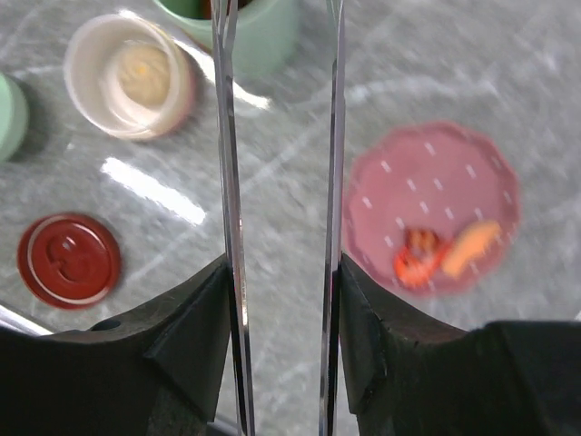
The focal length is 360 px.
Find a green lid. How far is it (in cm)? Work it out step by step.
Pixel: (14, 117)
Endpoints: (14, 82), (14, 153)
Span in pixels = 153 - 82 = 71 px
Physical span: about 7.4 cm
Distance from the camera = focal length * physical span / span in pixels = 360 * 7.4 / 71 = 37.5 cm
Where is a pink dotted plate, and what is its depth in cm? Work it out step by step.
Pixel: (437, 176)
Endpoints: (343, 208), (519, 208)
Span in pixels = 519 - 343 = 176 px
Physical span: about 19.1 cm
Distance from the camera = focal length * physical span / span in pixels = 360 * 19.1 / 176 = 39.1 cm
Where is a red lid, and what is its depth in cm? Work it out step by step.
Pixel: (69, 256)
Endpoints: (18, 261), (120, 261)
Span in pixels = 120 - 18 = 102 px
Physical span: about 12.1 cm
Distance from the camera = focal length * physical span / span in pixels = 360 * 12.1 / 102 = 42.7 cm
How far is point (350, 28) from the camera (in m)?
0.379
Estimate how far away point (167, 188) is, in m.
0.414
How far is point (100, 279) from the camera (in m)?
0.425
